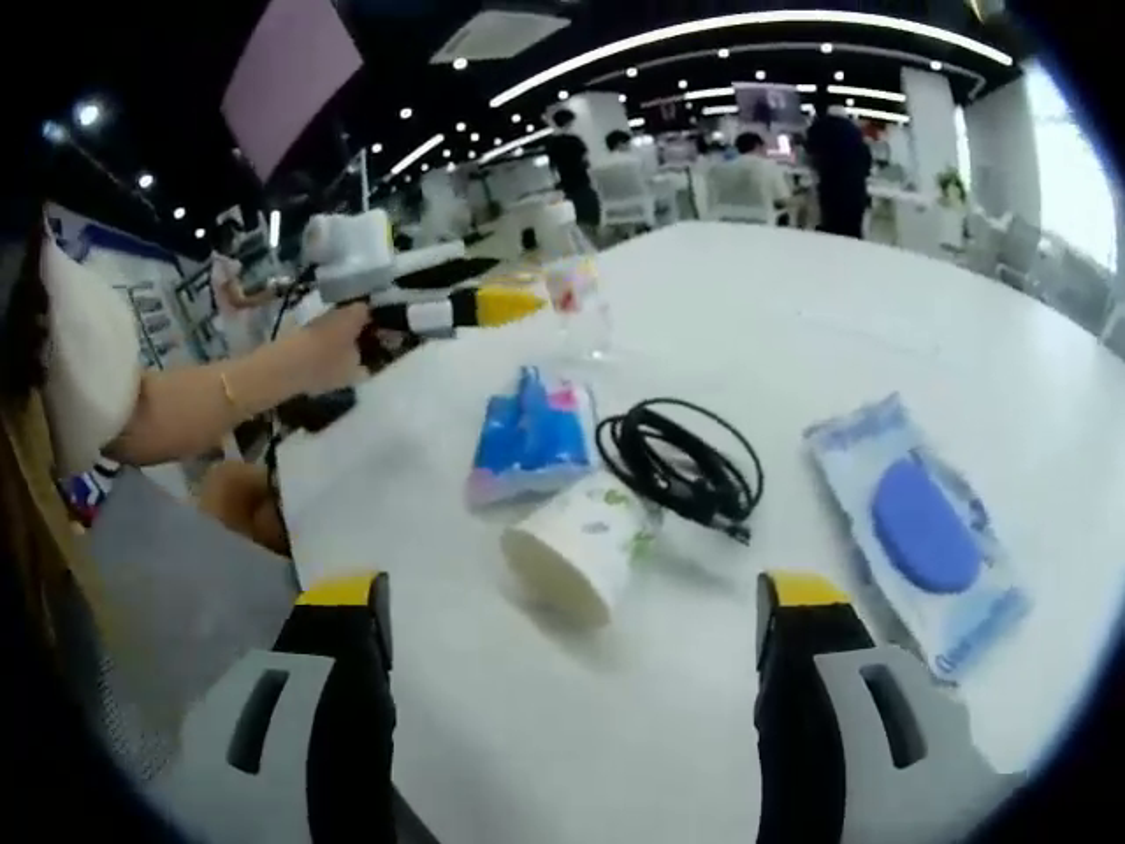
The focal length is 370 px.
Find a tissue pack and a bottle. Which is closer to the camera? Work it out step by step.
Tissue pack: pixel (529, 431), depth ~ 28.8 cm
Bottle: pixel (573, 296), depth ~ 36.2 cm
Comparison: 28.8 < 36.2
Closer to the camera: tissue pack
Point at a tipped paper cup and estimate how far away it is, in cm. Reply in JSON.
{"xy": [584, 535], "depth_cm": 16.4}
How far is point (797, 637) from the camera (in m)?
0.065
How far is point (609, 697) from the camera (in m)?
0.146
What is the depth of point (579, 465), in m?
0.268
